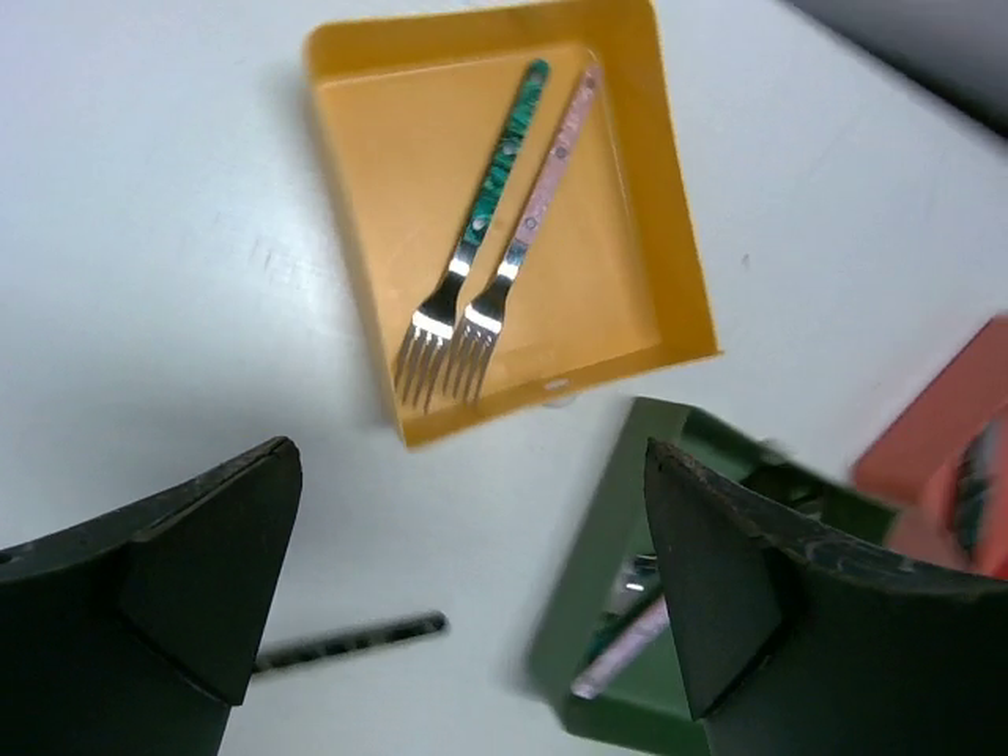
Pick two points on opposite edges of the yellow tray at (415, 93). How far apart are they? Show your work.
Actual span ≈ 18.8 cm
Opposite edges: (345, 240), (679, 176)
Apparent span = √((679 - 345)² + (240 - 176)²) = 340 px
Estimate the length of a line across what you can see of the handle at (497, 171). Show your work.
Actual span ≈ 11.5 cm
Opposite edges: (469, 242), (542, 59)
Apparent span = √((542 - 469)² + (242 - 59)²) = 197 px
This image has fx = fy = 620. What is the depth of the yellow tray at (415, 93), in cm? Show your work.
Depth = focal length · actual span / apparent span = 620 · 18.8 / 340 = 34.3 cm
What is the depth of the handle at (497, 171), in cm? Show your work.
Depth = focal length · actual span / apparent span = 620 · 11.5 / 197 = 36.2 cm
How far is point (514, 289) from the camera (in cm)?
36.8
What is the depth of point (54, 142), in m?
0.29
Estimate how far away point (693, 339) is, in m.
0.36
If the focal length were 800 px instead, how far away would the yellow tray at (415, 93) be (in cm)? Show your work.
Depth = focal length · actual span / apparent span = 800 · 18.8 / 340 = 44.2 cm
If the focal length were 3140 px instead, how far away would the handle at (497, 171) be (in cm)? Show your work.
Depth = focal length · actual span / apparent span = 3140 · 11.5 / 197 = 183.3 cm
